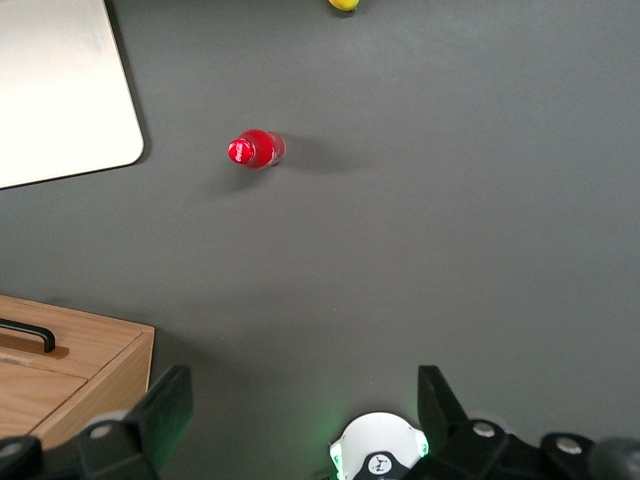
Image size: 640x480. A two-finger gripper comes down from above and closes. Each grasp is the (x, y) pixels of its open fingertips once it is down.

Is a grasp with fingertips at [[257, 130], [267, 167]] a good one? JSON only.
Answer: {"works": false, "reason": "slips"}

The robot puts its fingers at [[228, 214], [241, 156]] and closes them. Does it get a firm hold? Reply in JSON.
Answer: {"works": false, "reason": "finger_hits_object"}

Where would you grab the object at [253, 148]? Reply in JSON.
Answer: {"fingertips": [[232, 126], [266, 170]]}

